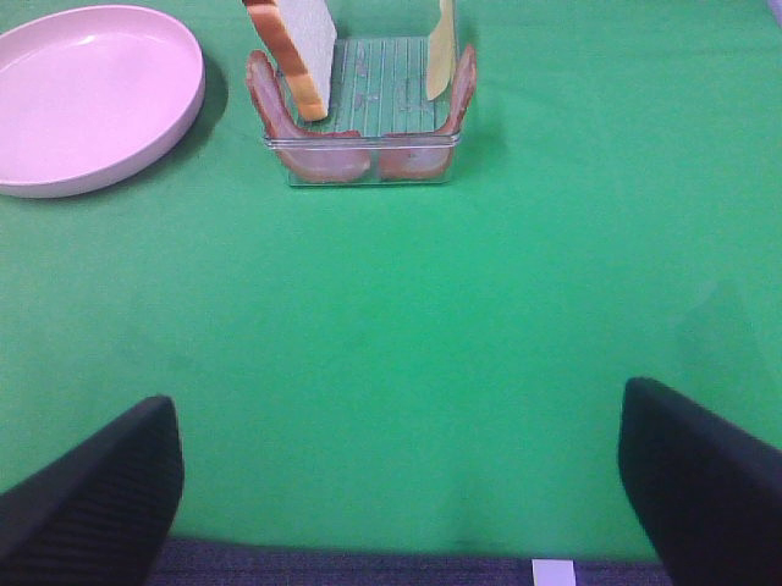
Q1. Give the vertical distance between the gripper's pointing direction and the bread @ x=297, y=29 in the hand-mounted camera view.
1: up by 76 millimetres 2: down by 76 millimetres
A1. 1: up by 76 millimetres

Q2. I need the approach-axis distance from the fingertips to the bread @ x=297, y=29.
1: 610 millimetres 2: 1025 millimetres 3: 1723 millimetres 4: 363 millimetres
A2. 4: 363 millimetres

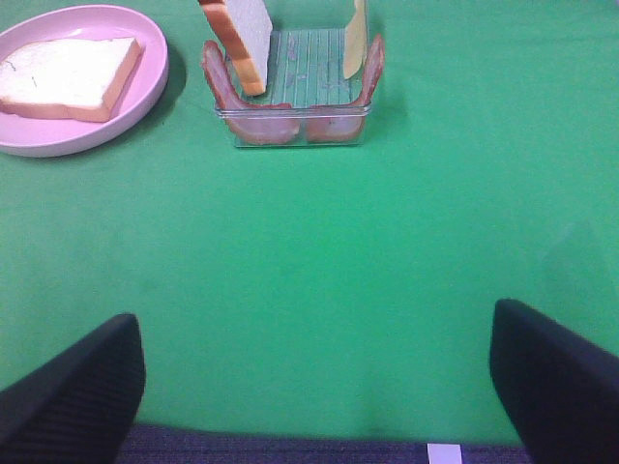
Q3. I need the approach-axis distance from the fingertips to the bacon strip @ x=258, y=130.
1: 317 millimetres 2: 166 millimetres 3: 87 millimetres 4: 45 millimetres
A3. 1: 317 millimetres

